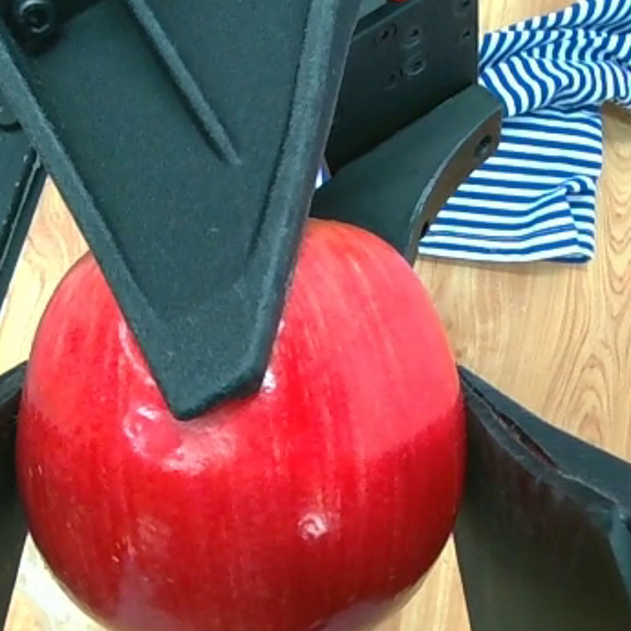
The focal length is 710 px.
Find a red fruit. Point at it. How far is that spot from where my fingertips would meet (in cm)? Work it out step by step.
Where the fingertips would meet: pixel (243, 383), depth ≈ 14.9 cm
Red fruit: pixel (256, 531), depth ≈ 9.3 cm
Ahead = object depth − fingertip depth = 9.3 − 14.9 = -5.6 cm
Right of the fingertips ≈ 0.4 cm
Down from the fingertips ≈ 1.2 cm
Straight-line distance = √(ahead² + right² + down²) = √((-5.6)² + 0.4² + 1.2²) = 5.7 cm
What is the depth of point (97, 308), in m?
0.10
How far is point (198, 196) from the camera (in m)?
0.10
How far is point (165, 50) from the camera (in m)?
0.11
